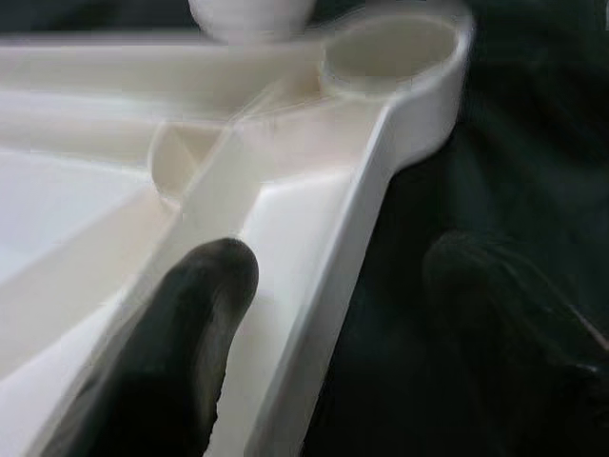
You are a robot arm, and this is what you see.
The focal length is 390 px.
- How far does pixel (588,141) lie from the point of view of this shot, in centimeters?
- 15 cm.
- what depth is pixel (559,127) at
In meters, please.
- 0.16 m.
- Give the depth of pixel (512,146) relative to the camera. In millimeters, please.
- 161 mm.
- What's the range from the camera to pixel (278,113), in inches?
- 6 in.
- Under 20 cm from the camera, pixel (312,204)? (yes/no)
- Yes.
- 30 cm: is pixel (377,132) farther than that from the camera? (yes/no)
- No.
